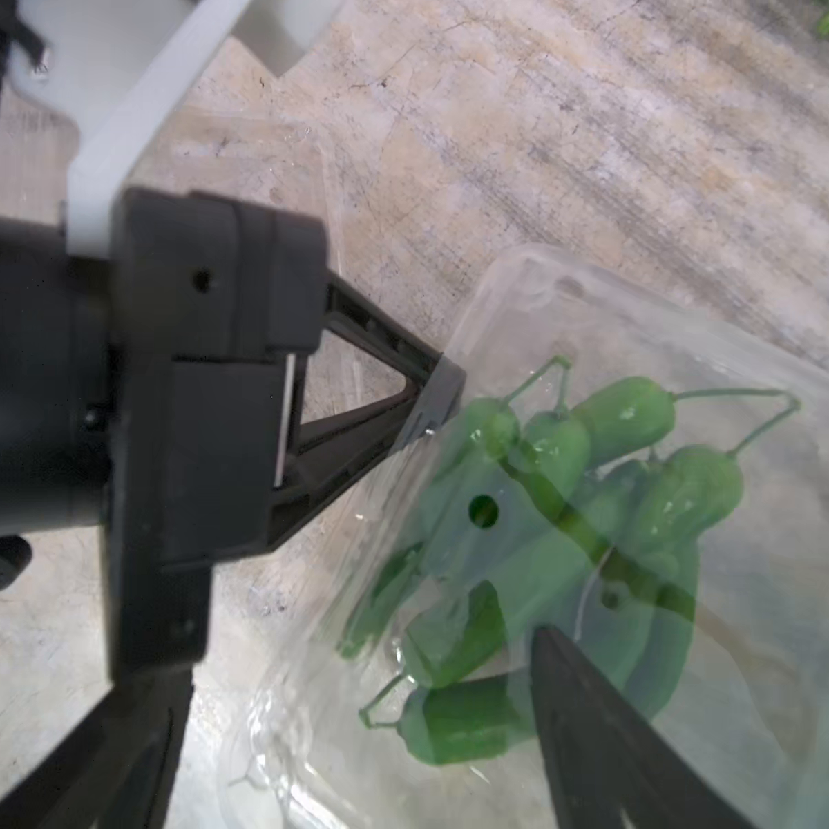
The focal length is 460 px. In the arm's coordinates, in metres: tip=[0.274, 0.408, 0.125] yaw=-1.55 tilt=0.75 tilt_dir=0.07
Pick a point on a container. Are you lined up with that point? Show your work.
Container: at (773, 718)
Spot straight below the gripper: (372, 599)
Gap right in the picture ≈ 0.161 m
Gap up in the picture ≈ -0.038 m
Picture right, in the arm's axes = (cos(yaw), sin(yaw)) = (cos(-1.55), sin(-1.55)) = (0.021, -1.000)
Picture up, in the arm's axes = (-sin(yaw), cos(yaw)) = (1.000, 0.021)
Move = gap right × picture right + gap up × picture up = 0.161 × (0.021, -1.000) + (-0.038) × (1.000, 0.021) = (-0.035, -0.162) m
New position = tip + move = (0.274, 0.408) + (-0.035, -0.162) = (0.239, 0.246) m
Distance to move = √((-0.035)² + (-0.162)²) = 0.166 m
Lined up (within 0.02 m)? 0.166 ≥ 0.02, so no
